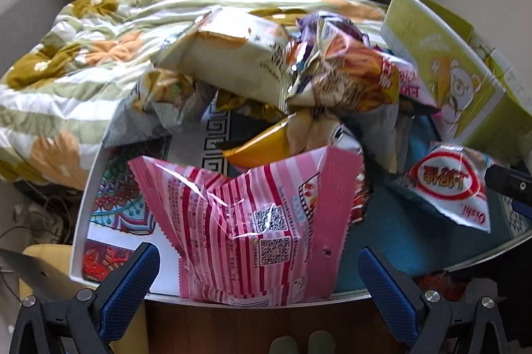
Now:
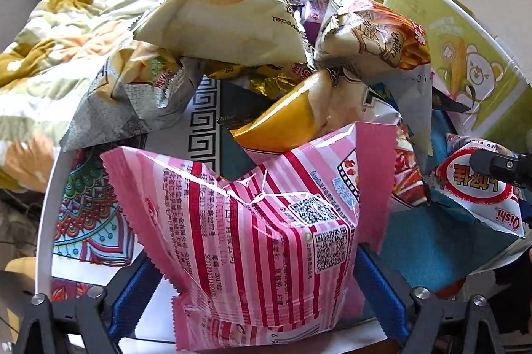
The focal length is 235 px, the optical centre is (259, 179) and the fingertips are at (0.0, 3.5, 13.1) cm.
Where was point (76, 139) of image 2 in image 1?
[115, 139]
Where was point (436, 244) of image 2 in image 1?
[408, 236]
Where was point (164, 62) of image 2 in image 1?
[182, 87]
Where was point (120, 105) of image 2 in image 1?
[149, 116]
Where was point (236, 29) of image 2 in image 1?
[232, 69]
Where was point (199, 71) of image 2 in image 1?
[212, 89]
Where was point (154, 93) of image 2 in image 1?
[174, 112]
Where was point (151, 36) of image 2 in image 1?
[169, 66]
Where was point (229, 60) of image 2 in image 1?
[230, 90]
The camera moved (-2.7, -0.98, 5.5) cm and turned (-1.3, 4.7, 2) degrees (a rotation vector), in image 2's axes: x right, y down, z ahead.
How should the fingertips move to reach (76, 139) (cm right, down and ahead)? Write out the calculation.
Same point in image 1: (115, 139)
Lens distortion: too large to triangulate
Depth ≈ 13.0 cm
Right of the camera ≈ -13.3 cm
Down from the camera ≈ -2.9 cm
From the fingertips = (right, down, depth) - fingertips = (-13.3, -2.9, 13.0) - (0.0, 3.5, 13.1) = (-13.3, -6.4, -0.1) cm
Between the fingers? no
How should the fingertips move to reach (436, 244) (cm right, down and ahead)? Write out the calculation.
Same point in image 1: (408, 236)
Lens distortion: too large to triangulate
Depth ≈ 16.2 cm
Right of the camera ≈ 16.1 cm
Down from the camera ≈ 5.9 cm
From the fingertips = (right, down, depth) - fingertips = (16.1, 5.9, 16.2) - (0.0, 3.5, 13.1) = (16.1, 2.4, 3.1) cm
Between the fingers? no
